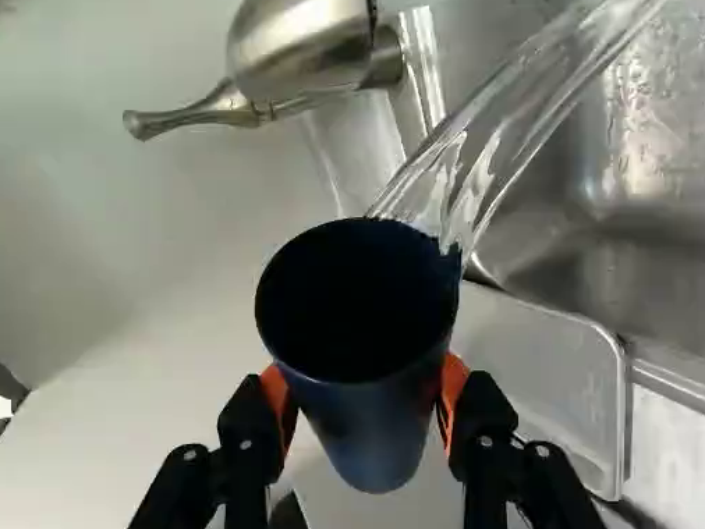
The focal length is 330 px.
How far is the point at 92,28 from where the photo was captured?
1.167ft

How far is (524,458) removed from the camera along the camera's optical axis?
11.2cm

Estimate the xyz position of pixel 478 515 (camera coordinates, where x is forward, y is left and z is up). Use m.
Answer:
(0.091, -0.038, -0.076)

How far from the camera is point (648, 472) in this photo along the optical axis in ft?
0.958

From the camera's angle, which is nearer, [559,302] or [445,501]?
[559,302]

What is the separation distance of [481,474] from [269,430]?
78 mm

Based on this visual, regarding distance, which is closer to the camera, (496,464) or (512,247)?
(496,464)

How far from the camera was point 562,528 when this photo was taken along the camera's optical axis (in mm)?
88

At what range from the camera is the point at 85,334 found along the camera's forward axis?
39.5cm

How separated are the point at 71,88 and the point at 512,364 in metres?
0.576

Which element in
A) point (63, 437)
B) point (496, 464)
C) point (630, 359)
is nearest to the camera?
point (496, 464)

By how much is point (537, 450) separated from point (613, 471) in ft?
1.080

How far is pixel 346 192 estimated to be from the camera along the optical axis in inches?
18.66

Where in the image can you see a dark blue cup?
(375,422)

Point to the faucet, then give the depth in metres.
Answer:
(303, 31), 0.148 metres

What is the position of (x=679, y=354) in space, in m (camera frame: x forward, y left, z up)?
(0.238, -0.252, -0.069)

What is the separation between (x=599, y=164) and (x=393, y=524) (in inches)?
20.08

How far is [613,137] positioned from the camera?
1.301 feet

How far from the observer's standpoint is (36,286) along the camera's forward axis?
368mm
